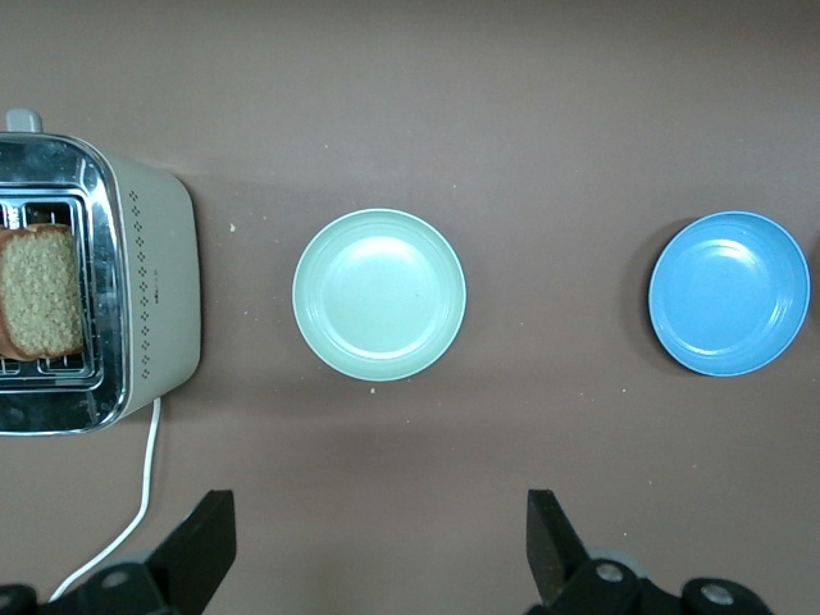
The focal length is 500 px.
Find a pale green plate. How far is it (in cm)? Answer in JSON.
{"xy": [381, 295], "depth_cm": 58.8}
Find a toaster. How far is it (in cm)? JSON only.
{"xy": [155, 309], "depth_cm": 46.3}
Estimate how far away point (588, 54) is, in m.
0.577
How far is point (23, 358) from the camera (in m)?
0.380
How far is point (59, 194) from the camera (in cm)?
39.3
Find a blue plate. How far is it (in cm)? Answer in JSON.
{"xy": [729, 292], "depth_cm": 60.6}
